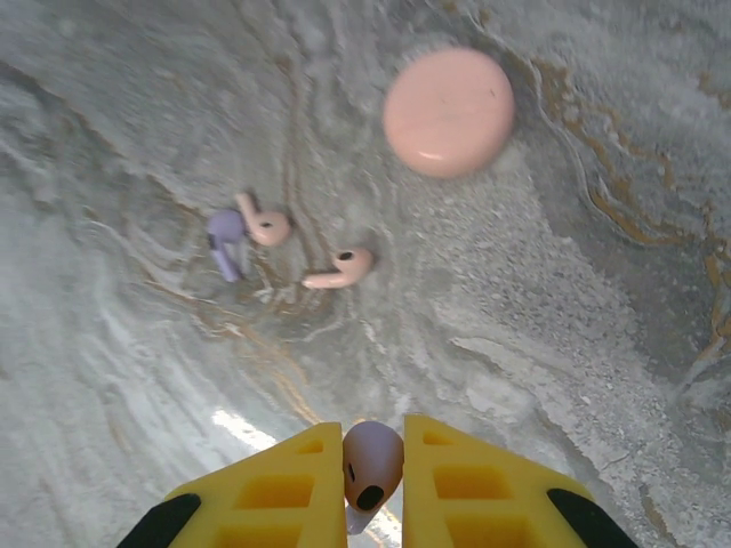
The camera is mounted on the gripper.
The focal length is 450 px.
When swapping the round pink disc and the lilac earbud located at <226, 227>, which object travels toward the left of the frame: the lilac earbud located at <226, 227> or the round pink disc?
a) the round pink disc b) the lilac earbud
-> a) the round pink disc
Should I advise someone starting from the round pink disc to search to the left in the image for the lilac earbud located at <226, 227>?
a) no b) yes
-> b) yes
